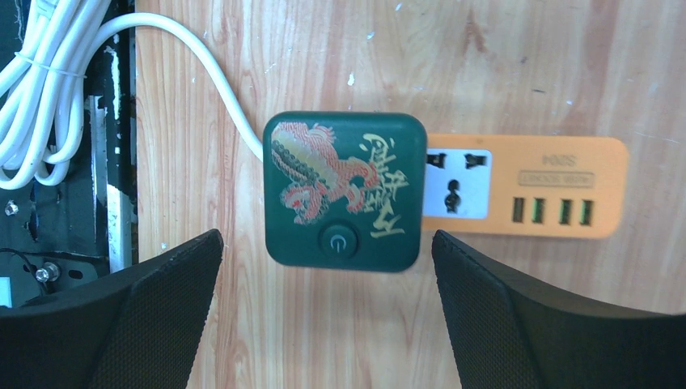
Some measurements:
[request] Give the vector from the gripper fingertips to the orange plastic power strip in cm, in the camera frame with x right, y down, z forward.
[reply] [9.0, -2.4, 1.9]
[request] pos of the dark green cube-shaped plug relative to cam, x right, y down, z forward, in cm
[reply] [0.1, -1.2, 11.6]
